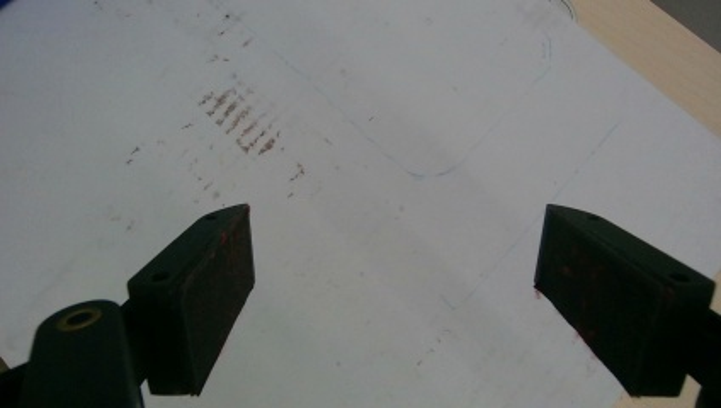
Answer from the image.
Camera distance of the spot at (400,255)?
27.9 centimeters.
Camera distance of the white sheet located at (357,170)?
29.1 centimeters.
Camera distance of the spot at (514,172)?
29.4 centimeters.
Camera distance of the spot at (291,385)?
25.9 centimeters.
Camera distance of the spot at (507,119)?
30.3 centimeters.
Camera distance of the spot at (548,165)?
29.5 centimeters.
